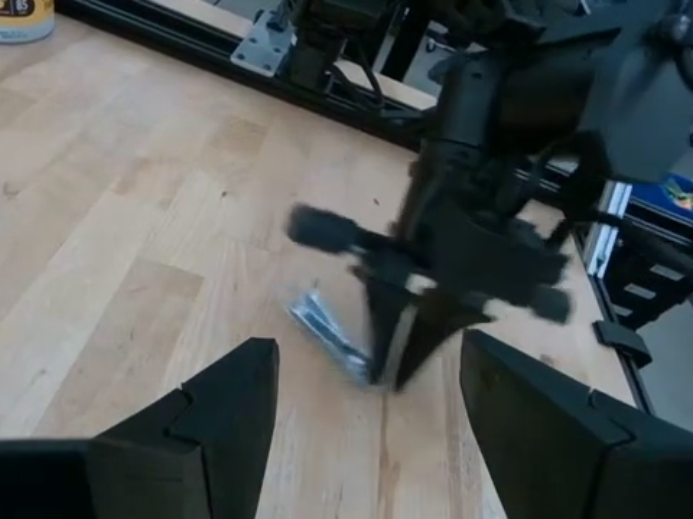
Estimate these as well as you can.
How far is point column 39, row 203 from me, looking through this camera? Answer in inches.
About 12.4 in from the camera.
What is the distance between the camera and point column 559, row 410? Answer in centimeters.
That's 6.9 cm.
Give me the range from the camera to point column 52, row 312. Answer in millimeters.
The camera is 268 mm from point column 52, row 312.
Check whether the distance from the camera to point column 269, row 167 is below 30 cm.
nope
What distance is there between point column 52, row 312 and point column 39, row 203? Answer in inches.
roughly 3.7 in
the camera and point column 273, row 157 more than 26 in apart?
nope
